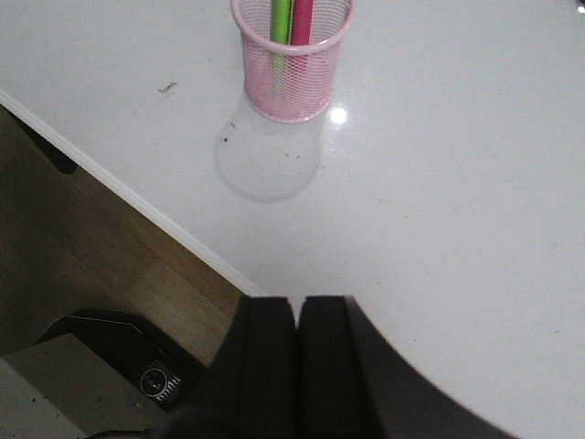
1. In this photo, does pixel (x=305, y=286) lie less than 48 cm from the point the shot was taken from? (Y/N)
Y
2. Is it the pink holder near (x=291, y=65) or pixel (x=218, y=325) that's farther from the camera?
Pixel (x=218, y=325)
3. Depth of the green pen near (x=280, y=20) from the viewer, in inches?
14 in
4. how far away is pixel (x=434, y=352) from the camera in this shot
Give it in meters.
0.34 m
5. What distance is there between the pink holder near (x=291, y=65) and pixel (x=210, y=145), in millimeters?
109 mm
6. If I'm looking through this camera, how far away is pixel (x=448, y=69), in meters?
0.43 m
